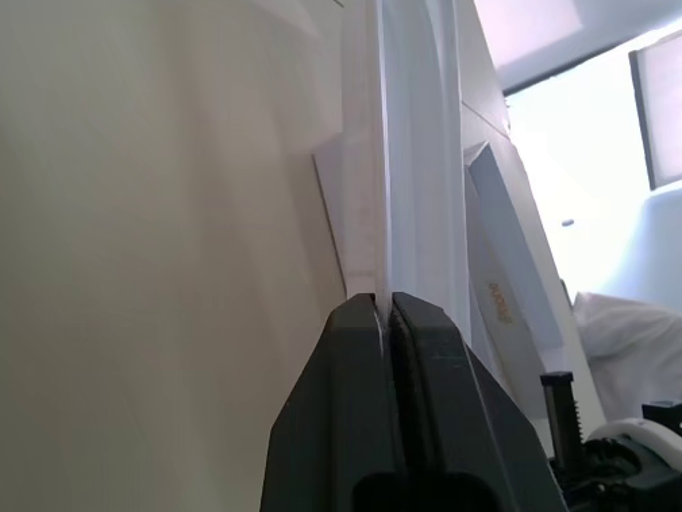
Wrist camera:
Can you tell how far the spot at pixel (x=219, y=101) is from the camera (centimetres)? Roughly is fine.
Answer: 19 centimeters
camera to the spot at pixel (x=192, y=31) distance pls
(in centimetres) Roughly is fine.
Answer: 19 centimeters
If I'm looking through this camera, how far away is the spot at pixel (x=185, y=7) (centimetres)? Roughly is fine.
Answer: 19 centimeters
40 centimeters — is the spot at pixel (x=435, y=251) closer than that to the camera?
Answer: yep
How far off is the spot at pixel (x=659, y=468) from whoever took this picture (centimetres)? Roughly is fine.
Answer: 22 centimeters
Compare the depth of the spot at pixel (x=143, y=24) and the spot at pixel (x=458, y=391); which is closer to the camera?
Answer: the spot at pixel (x=458, y=391)
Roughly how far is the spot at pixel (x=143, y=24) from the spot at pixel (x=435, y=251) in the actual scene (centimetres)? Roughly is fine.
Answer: 11 centimeters
